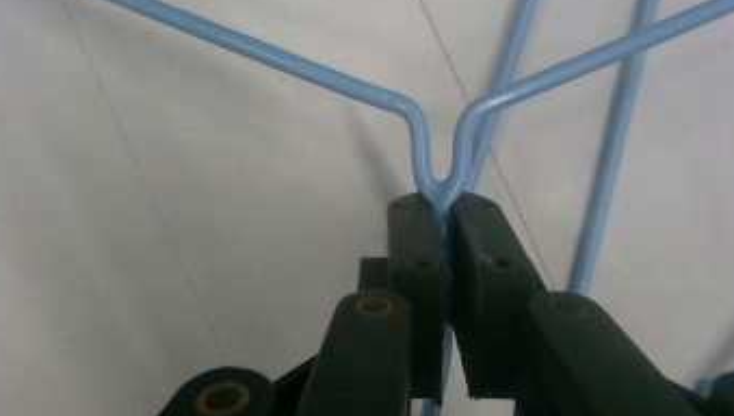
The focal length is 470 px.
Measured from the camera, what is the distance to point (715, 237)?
0.13 meters

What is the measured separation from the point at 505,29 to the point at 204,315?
11.7 centimetres

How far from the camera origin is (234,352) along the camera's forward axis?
132 millimetres

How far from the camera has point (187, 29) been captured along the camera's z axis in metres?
0.13

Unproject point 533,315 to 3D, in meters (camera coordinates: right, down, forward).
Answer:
(0.024, 0.015, 0.066)

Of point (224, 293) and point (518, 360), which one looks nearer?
point (518, 360)

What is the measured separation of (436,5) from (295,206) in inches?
2.73

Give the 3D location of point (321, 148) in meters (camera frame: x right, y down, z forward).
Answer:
(-0.012, -0.017, 0.133)

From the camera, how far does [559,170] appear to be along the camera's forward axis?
0.13m

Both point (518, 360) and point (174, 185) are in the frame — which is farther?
point (174, 185)

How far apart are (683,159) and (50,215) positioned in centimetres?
17.9

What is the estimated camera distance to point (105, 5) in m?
0.13

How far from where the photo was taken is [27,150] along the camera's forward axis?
134 millimetres

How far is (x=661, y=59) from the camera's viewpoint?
131 mm

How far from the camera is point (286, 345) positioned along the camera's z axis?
0.433 ft

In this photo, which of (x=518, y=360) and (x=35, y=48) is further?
(x=35, y=48)

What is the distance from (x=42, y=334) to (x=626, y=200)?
0.17 metres

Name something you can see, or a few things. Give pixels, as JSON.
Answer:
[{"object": "blue wire hanger", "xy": [418, 150]}]
